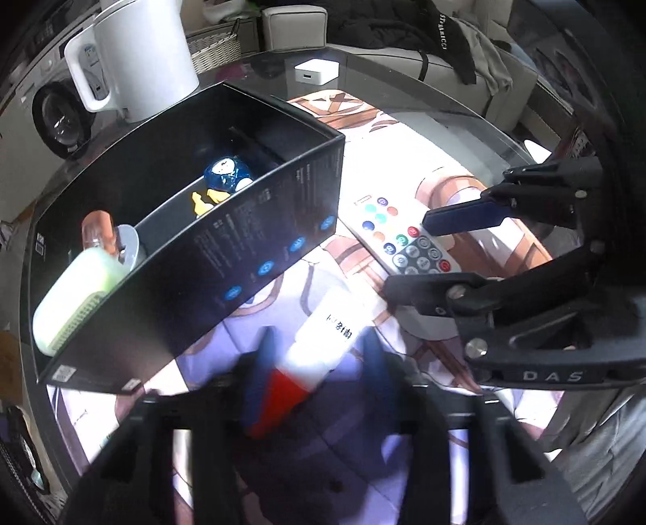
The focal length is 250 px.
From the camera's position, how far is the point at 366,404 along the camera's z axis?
113 millimetres

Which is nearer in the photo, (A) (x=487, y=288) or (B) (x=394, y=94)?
(A) (x=487, y=288)

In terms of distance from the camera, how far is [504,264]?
15.0 centimetres

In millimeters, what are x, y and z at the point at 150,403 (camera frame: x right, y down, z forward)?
(-58, 46, 60)

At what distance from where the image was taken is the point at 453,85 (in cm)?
73.7

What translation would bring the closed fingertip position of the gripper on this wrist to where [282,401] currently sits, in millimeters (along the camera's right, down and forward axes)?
(-17, 25, -32)

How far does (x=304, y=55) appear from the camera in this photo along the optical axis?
0.355 metres

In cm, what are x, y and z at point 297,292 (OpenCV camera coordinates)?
(-1.3, 1.4, 13.9)

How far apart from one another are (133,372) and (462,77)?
1.273 meters

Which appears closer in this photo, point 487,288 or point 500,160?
point 487,288

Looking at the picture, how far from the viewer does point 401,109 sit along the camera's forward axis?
0.794ft

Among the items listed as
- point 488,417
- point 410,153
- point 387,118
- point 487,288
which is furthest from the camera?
point 387,118

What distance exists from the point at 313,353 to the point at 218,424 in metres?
0.058

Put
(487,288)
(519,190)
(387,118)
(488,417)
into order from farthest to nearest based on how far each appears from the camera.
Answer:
(387,118), (519,190), (487,288), (488,417)

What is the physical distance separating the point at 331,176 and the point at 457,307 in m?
0.077

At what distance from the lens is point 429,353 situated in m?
0.124

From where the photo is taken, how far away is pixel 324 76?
0.860 feet

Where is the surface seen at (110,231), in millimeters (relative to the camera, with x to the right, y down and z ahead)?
(-137, -24, 116)

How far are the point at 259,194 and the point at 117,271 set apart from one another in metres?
0.060

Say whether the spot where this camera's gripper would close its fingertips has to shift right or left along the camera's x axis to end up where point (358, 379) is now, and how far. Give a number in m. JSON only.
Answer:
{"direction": "right", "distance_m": 0.019}

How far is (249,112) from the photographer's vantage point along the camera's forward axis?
130 mm

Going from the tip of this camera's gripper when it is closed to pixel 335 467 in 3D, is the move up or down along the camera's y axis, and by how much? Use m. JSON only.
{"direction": "down", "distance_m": 0.067}

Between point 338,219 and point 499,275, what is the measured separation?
4.86 inches

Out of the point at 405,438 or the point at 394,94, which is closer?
the point at 405,438

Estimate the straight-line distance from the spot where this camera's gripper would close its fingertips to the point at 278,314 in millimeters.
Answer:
26

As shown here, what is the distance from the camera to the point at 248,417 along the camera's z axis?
6.5 cm

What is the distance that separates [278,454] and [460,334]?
0.341 feet
